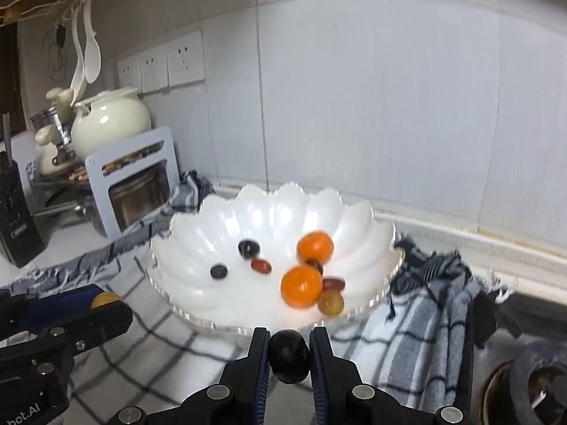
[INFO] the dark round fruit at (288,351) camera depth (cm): 11
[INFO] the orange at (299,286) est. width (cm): 4
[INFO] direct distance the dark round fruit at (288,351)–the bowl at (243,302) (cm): 22
